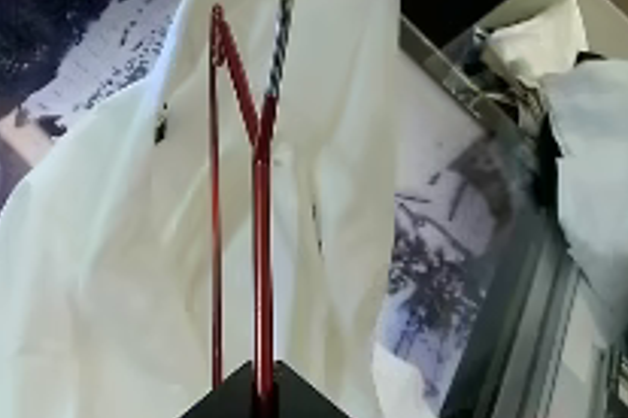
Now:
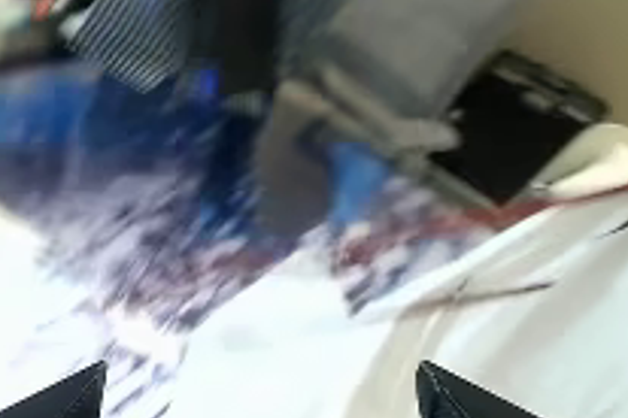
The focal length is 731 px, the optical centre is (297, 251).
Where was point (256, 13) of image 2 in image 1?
out of view
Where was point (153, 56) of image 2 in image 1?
out of view
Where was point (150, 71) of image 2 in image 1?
out of view
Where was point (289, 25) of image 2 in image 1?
out of view
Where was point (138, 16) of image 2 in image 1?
out of view
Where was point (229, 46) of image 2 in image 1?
out of view
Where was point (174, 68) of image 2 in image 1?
out of view
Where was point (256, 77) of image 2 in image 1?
out of view
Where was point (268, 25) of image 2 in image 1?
out of view
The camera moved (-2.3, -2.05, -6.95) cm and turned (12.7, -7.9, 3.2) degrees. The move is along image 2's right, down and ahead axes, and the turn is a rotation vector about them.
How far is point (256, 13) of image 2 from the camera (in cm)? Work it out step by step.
In image 1: out of view, so can't triangulate
Estimated depth ~ 67.6 cm
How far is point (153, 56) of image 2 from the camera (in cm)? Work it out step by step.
In image 1: out of view, so can't triangulate
Estimated depth ~ 70.2 cm
